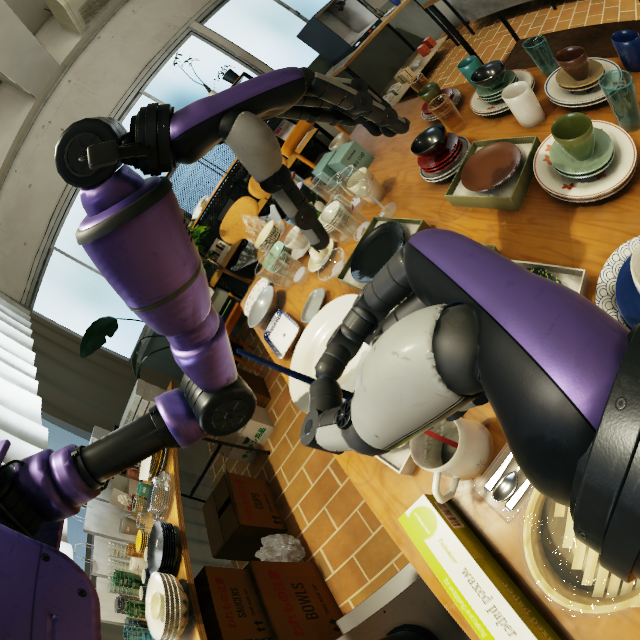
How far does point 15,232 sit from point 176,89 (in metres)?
2.143

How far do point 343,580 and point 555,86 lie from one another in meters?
1.844

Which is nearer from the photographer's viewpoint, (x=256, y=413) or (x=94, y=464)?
(x=94, y=464)

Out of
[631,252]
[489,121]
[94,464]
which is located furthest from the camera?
[489,121]

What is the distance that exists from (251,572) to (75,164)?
1.451 metres

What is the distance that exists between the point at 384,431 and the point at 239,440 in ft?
6.820

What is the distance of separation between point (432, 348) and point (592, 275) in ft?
1.315

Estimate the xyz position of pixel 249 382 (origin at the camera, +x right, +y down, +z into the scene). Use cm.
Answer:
(-51.2, 45.4, 230.6)

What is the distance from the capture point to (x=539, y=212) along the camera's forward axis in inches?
17.55

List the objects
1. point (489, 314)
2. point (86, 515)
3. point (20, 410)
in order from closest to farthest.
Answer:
point (489, 314), point (86, 515), point (20, 410)

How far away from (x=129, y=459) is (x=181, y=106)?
10.606ft

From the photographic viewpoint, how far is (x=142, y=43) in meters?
2.033

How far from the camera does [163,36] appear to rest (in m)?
2.085

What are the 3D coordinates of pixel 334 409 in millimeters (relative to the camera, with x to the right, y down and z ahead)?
(10, 59, 211)

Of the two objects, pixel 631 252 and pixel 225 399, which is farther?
pixel 225 399

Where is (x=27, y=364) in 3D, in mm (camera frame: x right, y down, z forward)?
(-2261, 344, 1790)

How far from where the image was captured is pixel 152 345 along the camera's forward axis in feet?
10.319

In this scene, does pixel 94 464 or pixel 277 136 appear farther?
pixel 277 136

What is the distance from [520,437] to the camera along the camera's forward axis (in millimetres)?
84

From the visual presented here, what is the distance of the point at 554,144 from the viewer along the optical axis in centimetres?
40.8

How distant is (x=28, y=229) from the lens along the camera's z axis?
2.214 metres

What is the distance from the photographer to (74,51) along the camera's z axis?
170.6cm

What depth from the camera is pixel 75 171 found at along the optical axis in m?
0.258
